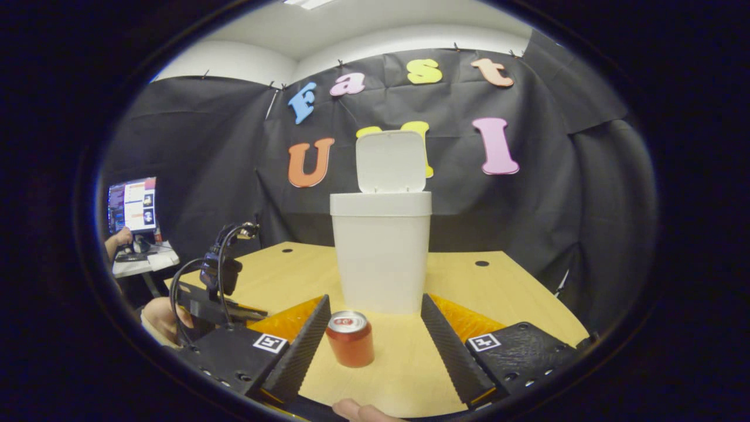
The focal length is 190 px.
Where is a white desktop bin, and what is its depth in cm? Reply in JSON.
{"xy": [381, 215], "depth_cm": 33.1}
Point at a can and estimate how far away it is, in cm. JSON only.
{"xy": [358, 344], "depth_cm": 17.8}
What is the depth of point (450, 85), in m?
0.68
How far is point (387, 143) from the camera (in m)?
0.49
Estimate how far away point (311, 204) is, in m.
0.96
